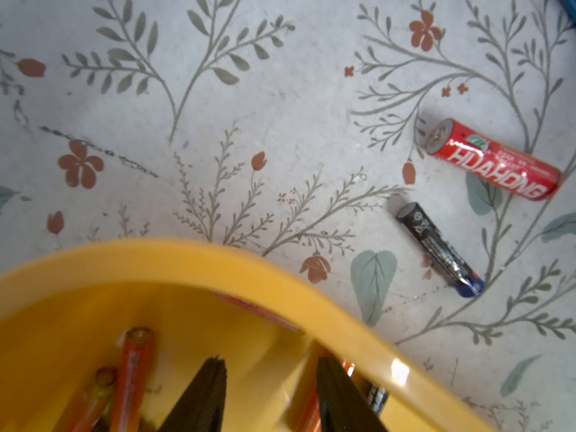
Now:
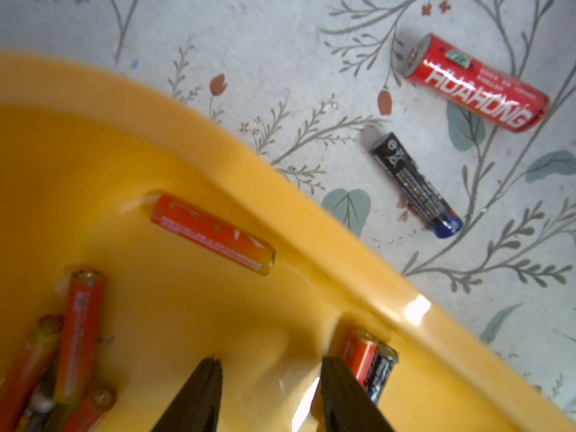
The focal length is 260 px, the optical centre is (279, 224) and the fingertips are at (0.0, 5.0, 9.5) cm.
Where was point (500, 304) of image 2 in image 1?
[521, 355]
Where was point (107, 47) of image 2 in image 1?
[162, 131]
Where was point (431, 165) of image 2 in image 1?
[453, 228]
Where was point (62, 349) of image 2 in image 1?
[115, 403]
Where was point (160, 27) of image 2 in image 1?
[209, 112]
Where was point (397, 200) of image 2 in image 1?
[421, 260]
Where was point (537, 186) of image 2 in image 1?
[553, 246]
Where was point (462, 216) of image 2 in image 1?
[482, 274]
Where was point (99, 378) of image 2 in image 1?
[146, 427]
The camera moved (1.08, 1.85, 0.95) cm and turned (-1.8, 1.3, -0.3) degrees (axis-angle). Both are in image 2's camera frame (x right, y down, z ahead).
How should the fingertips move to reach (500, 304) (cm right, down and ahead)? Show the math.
In image 1: (521, 355)
Lens distortion: small, but non-square pixels can throw off triangulation
Depth: about 10.3 cm
Right of the camera: about 8.9 cm
Down from the camera: about 3.0 cm
Offset = (right, down, depth) - fingertips = (8.9, 3.0, 10.3) - (0.0, 5.0, 9.5) = (8.9, -2.0, 0.8) cm
Between the fingers? no
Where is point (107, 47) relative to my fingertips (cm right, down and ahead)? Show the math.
In image 1: (162, 131)
Lens distortion: small
Without the rotation = (162, 131) rotated by (1.8, -1.3, 0.3) degrees = (154, 120)
Parallax in y = 120 - 47 = 73 px
Pixels from centre = 120 - 224 = -104 px
Depth = (focal length * move down - pixels from centre * move ahead) / parallax = (260 * 1.85 - (-104) * 0.95) / 73 = (481 - (-98.8)) / 73 = 579.8 / 73 = 7.9 cm
Right of the camera: about -5.2 cm
Down from the camera: about -5.1 cm
Offset = (right, down, depth) - fingertips = (-5.2, -5.1, 7.9) - (0.0, 5.0, 9.5) = (-5.2, -10.1, -1.6) cm
Between the fingers? no
